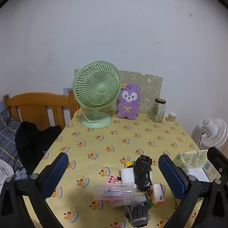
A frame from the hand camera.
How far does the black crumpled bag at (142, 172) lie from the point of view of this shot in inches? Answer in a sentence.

As far as I can tell, the black crumpled bag at (142, 172) is 9.3 inches from the camera.

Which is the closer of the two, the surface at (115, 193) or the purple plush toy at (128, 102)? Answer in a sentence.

Looking at the surface at (115, 193) and the purple plush toy at (128, 102), what sits nearer the lens is the surface at (115, 193).

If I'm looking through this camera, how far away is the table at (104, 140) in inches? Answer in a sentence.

In camera coordinates, the table at (104, 140) has a depth of 18.1 inches.

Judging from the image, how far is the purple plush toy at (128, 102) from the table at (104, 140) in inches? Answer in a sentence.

The 3D distance between the purple plush toy at (128, 102) and the table at (104, 140) comes to 11.0 inches.

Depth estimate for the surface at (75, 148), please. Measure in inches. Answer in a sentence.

In camera coordinates, the surface at (75, 148) has a depth of 15.3 inches.

